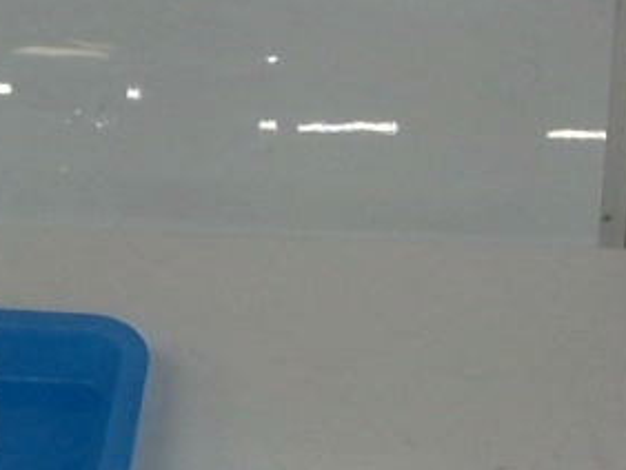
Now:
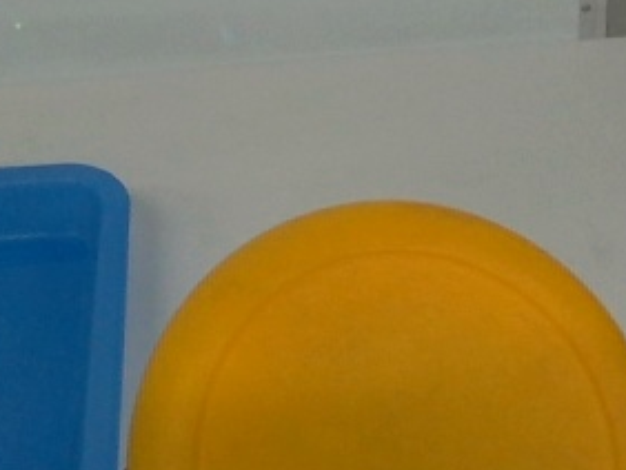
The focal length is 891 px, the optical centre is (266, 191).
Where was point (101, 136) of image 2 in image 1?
[128, 287]
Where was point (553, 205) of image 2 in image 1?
[560, 409]
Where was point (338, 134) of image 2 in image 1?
[356, 313]
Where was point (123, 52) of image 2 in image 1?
[159, 208]
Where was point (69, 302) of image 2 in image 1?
[78, 451]
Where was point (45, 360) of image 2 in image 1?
out of view
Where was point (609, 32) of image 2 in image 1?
out of view
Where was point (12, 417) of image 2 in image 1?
out of view
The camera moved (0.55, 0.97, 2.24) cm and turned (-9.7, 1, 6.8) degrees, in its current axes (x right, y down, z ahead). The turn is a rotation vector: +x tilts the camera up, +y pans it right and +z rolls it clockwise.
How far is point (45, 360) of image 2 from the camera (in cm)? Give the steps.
Same point in image 1: out of view, so can't triangulate
Depth ≈ 39.6 cm
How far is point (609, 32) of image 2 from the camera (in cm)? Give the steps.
Same point in image 1: out of view, so can't triangulate
Depth ≈ 64.0 cm
